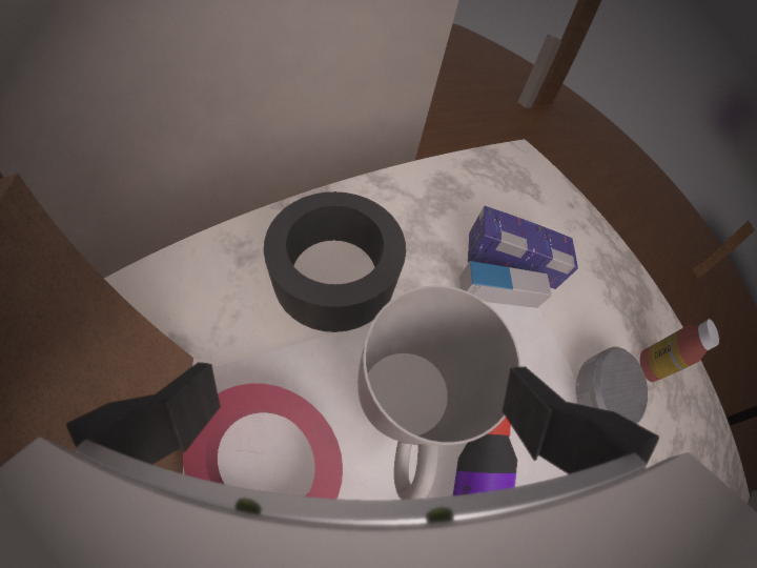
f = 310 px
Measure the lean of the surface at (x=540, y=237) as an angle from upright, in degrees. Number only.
90
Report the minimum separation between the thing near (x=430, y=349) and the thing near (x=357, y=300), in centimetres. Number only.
3
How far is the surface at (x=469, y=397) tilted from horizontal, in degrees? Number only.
85
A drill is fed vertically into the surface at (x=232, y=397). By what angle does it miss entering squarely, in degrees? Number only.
0
